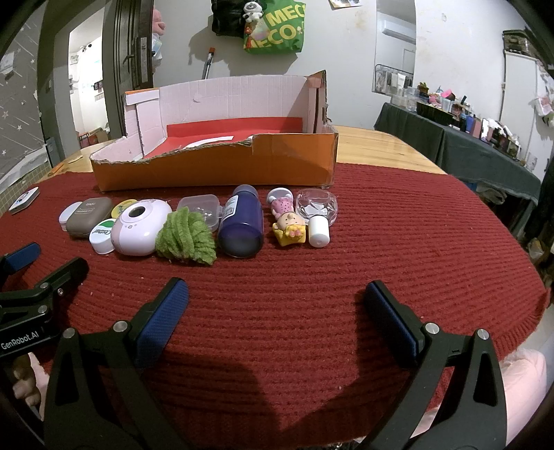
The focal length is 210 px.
1. If I tell someone standing where the camera is to look right of the white cap at x=319, y=235 to find the green yarn tuft, is that correct advice?
No.
2. Which way should the green yarn tuft be pushed to move it toward the middle of the photo, right or left?
Right.
